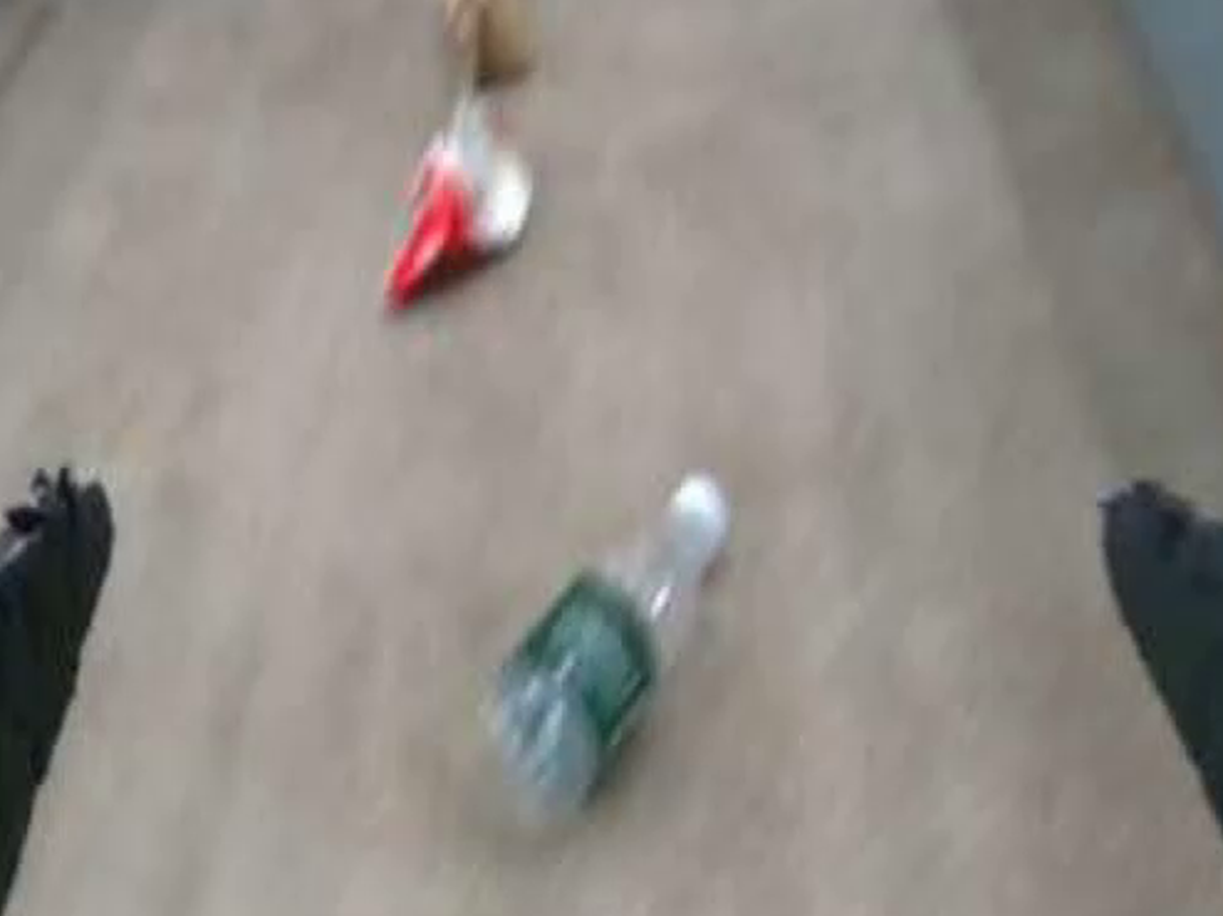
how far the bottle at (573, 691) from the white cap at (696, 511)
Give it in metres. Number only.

0.131

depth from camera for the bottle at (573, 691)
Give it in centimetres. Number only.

55.7

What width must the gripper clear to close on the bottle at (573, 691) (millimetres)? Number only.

58

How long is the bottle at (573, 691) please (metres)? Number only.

0.177

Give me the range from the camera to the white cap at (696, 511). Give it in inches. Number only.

25.4

